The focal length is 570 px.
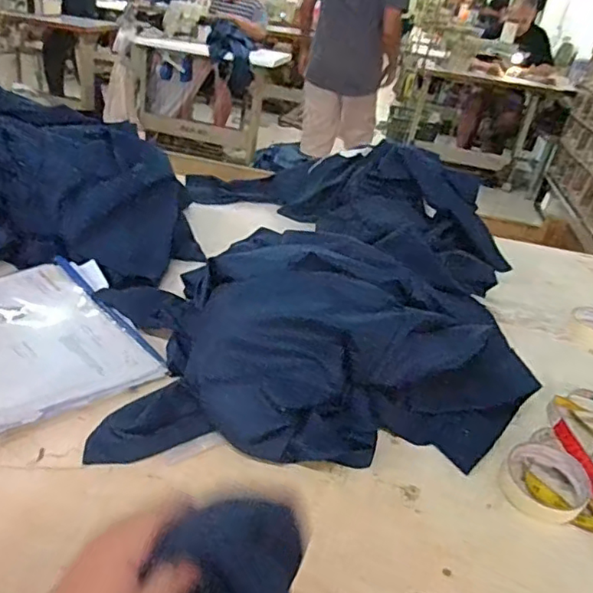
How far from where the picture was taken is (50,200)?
2.940 ft

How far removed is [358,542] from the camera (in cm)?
53.6

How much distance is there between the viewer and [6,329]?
70.0 cm

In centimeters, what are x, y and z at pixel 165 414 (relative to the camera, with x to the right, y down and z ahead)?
(-14.2, 12.8, 60.8)

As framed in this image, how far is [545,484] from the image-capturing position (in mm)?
621

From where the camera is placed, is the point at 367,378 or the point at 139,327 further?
the point at 139,327

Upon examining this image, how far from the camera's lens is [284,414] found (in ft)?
2.00

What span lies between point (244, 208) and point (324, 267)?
0.55 meters

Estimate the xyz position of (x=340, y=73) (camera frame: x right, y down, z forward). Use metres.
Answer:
(0.198, -1.022, 2.657)

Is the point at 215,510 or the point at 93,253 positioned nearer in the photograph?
the point at 215,510

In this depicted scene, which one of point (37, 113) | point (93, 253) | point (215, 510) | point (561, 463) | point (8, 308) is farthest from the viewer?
point (37, 113)

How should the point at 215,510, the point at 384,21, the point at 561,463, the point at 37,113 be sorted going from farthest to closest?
the point at 384,21, the point at 37,113, the point at 561,463, the point at 215,510

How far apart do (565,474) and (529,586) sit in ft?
0.50

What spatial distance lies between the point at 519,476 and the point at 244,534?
1.438 ft

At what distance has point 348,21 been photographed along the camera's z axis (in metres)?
2.52

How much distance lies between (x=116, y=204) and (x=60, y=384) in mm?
385

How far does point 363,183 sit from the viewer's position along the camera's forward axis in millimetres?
1124

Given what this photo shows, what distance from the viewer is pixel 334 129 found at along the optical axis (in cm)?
281.3

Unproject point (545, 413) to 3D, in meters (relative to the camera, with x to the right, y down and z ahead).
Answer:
(0.303, 0.143, 0.722)

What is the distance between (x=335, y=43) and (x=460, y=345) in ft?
7.37

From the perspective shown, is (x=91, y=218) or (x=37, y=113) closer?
(x=91, y=218)

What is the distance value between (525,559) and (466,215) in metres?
0.66

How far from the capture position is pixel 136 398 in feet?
2.08
